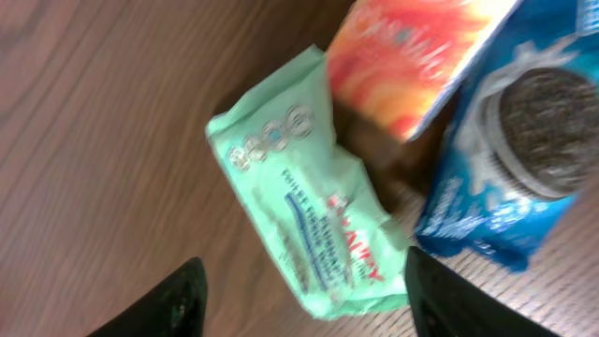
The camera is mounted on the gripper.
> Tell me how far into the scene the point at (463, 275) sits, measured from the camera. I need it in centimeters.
15.1 centimeters.
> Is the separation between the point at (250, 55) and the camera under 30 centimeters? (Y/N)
Y.
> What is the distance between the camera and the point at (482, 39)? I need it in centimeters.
11.2 centimeters.
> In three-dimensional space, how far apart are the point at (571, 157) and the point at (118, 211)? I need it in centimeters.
25.0 centimeters.
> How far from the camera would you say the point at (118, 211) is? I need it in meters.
0.214 meters.
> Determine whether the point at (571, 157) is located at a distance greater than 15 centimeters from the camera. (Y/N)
N.
